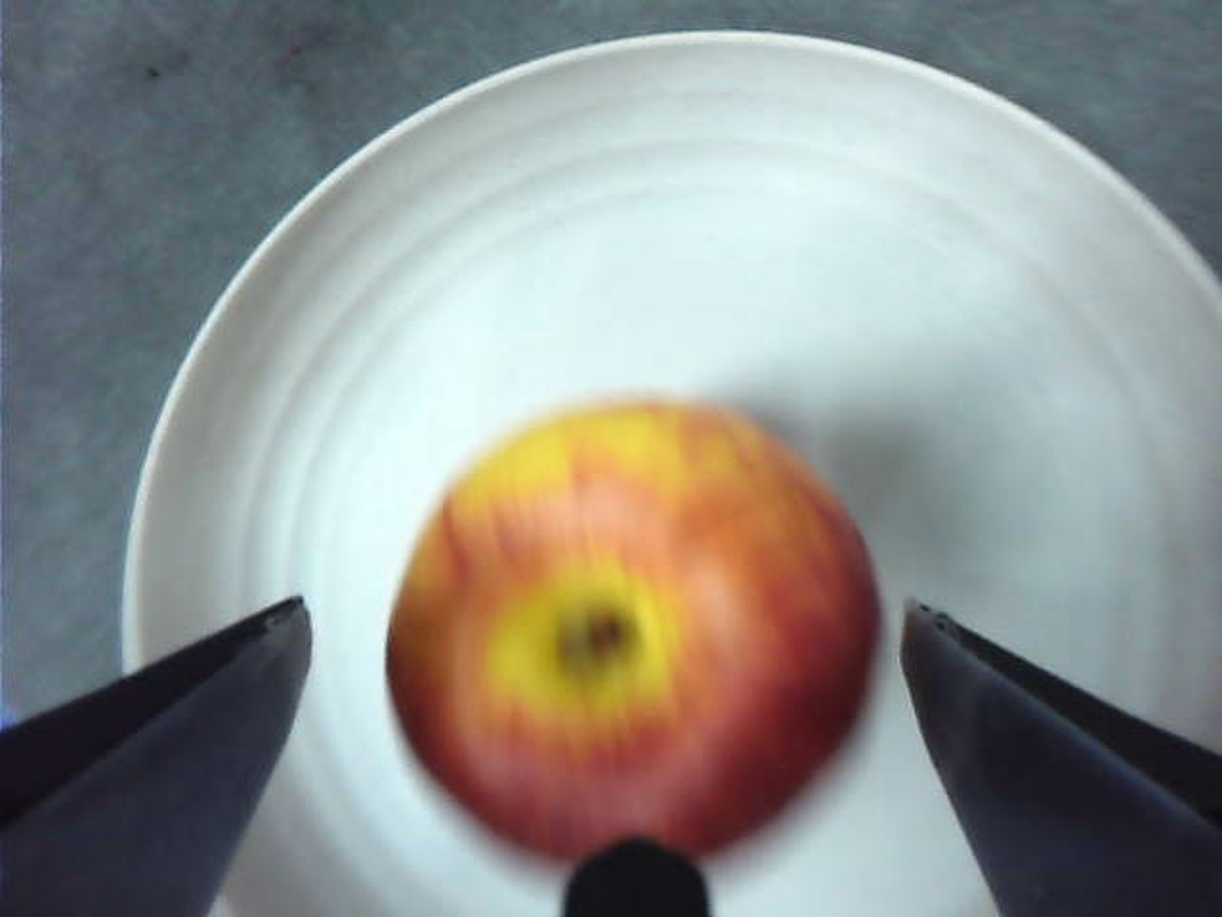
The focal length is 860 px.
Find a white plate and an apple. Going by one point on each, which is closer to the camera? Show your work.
White plate: pixel (821, 237), depth ≈ 17.1 cm
Apple: pixel (634, 625), depth ≈ 10.2 cm
Compare the depths: 10.2 < 17.1
Closer to the camera: apple
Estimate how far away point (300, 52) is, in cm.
18.9
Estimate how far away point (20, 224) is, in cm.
19.3
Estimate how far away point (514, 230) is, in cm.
17.9
